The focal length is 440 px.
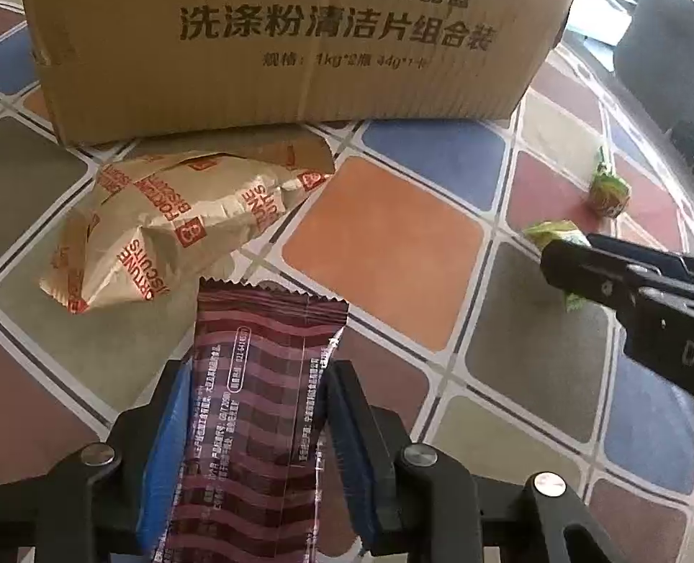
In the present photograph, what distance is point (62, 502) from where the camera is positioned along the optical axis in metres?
0.055

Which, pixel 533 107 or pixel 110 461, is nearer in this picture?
pixel 110 461

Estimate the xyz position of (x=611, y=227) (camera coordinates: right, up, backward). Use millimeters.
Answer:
(149, 27, -214)

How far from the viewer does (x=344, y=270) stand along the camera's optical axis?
0.506 ft

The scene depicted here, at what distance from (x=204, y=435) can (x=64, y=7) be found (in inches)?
5.22

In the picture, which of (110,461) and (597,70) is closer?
(110,461)

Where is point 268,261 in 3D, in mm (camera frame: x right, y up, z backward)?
(-26, 7, -148)

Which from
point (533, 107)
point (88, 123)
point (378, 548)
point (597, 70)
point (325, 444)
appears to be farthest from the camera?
point (597, 70)

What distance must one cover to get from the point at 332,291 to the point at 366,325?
0.016 m

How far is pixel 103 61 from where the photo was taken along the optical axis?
0.117 m

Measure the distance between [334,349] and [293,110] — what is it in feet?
0.329

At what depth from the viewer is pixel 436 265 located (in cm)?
16.6

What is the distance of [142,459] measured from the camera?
72 mm

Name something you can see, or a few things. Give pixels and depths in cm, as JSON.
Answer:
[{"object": "maroon striped snack bar", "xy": [256, 420], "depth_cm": 11.1}, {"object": "tan biscuit packet", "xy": [177, 226], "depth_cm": 9.8}]

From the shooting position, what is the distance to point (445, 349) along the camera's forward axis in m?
0.150

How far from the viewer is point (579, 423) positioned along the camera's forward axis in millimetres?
150

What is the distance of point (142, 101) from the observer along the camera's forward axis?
138 mm

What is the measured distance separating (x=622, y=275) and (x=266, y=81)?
14.3 cm
